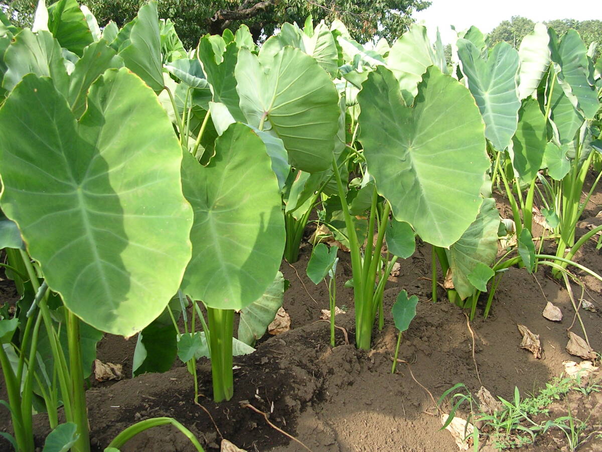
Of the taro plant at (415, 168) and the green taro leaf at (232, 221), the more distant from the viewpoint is the taro plant.
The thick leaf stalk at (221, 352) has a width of 0.2 feet.
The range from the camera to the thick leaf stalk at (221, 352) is 6.4 feet.
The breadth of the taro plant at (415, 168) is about 1.4 feet.
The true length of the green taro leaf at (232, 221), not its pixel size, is 1.4 feet.
